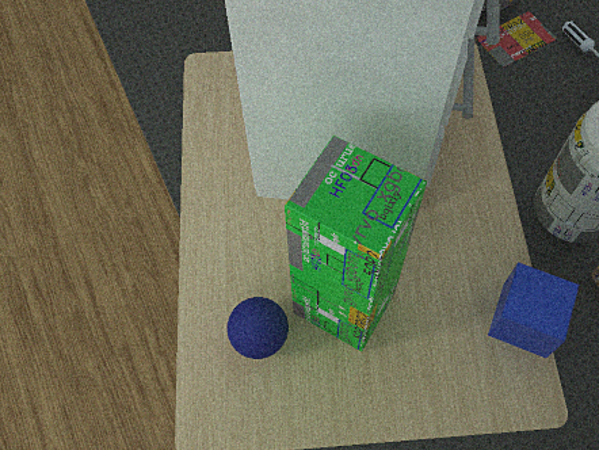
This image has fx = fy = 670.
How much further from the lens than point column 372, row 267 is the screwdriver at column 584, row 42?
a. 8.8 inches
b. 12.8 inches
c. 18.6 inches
b.
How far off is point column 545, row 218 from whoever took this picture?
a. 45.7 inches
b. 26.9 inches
b.
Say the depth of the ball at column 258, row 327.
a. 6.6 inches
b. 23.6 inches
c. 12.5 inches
b.
